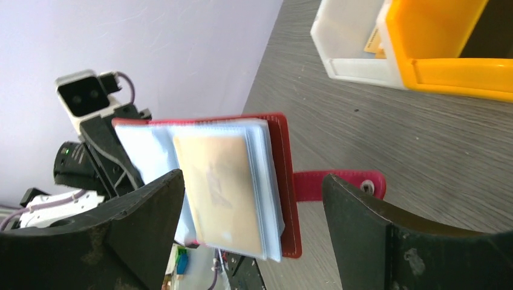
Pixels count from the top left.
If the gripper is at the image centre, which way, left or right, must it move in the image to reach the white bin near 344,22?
right
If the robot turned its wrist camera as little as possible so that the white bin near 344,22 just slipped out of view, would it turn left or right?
left
